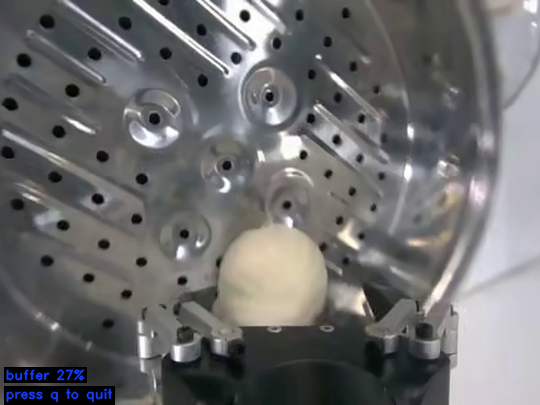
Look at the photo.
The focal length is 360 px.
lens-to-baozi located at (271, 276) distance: 0.236 metres.
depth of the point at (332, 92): 0.246 metres.
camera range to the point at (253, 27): 0.220 metres.
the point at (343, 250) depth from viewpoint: 0.274 metres.
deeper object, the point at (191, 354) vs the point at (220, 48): The point at (220, 48).
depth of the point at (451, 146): 0.231 metres.
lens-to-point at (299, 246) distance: 0.242 metres.
